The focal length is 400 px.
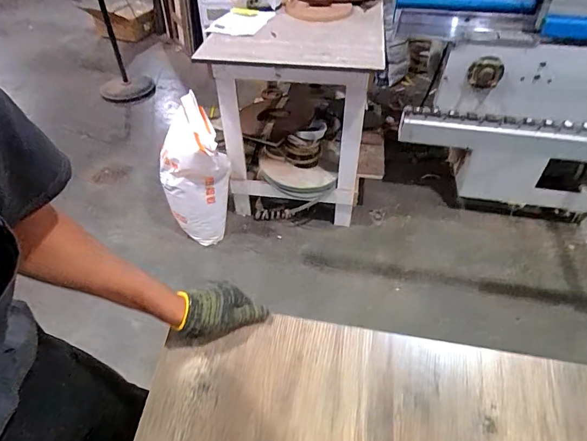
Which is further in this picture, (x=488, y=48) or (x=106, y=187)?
(x=106, y=187)

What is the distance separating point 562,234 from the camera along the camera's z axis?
192.2 centimetres

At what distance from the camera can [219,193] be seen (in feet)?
5.871

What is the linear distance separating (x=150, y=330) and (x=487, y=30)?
1712mm

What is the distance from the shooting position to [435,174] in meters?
2.256

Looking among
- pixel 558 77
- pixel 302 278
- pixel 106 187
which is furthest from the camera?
pixel 106 187

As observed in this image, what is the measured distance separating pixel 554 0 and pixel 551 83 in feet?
1.034

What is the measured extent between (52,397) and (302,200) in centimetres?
138.1

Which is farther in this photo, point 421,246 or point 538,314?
point 421,246

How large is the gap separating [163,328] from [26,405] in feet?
3.232

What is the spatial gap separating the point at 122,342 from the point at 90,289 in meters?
1.033

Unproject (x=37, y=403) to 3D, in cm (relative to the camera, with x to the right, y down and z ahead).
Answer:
(-38.2, 27.3, 59.7)

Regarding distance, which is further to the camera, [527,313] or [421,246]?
[421,246]

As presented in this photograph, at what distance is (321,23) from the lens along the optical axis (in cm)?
161.1

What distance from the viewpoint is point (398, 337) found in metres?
0.634

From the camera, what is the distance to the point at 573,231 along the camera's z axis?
6.305ft

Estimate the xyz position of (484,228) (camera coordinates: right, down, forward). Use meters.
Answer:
(0.960, 0.040, 1.996)

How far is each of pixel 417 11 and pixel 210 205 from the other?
3.883 feet

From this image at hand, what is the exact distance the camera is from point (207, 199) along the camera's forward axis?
177.9 centimetres

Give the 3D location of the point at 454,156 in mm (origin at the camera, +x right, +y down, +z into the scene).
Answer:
(845, -334, 2083)

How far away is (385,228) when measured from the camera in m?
2.014

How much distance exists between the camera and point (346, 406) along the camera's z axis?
0.602 meters

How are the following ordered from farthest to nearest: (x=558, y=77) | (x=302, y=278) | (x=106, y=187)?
(x=106, y=187), (x=302, y=278), (x=558, y=77)
